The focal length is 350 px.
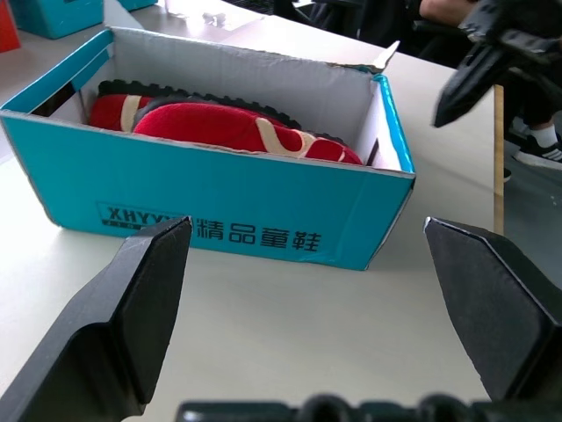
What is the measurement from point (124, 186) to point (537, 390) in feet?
0.651

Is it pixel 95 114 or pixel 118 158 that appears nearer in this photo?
pixel 118 158

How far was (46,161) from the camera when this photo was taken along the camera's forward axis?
0.622 feet

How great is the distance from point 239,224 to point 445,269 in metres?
0.139

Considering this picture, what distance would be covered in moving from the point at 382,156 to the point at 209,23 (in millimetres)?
477

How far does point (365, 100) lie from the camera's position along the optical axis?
295 mm

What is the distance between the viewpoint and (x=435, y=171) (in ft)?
1.124

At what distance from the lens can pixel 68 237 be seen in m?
0.228

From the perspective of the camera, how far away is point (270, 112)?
0.292 m

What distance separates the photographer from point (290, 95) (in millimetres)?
301

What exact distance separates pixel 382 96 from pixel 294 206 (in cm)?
12.8

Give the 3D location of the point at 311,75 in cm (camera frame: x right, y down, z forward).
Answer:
(2.6, -11.5, 28.9)

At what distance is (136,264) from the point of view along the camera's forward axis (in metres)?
0.070

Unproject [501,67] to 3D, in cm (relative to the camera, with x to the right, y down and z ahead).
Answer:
(16.1, -10.6, 24.7)

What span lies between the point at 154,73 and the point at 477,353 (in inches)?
12.20

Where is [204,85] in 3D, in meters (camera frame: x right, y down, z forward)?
(-0.067, -0.111, 0.302)

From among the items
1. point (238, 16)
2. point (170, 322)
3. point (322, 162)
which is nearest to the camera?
point (170, 322)

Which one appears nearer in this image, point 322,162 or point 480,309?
point 480,309

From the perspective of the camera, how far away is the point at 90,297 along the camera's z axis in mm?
63

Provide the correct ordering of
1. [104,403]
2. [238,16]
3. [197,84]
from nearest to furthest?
[104,403] < [197,84] < [238,16]

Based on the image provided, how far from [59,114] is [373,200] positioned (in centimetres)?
20.6

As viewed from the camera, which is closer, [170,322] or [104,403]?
[104,403]

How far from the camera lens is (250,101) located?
0.304 metres
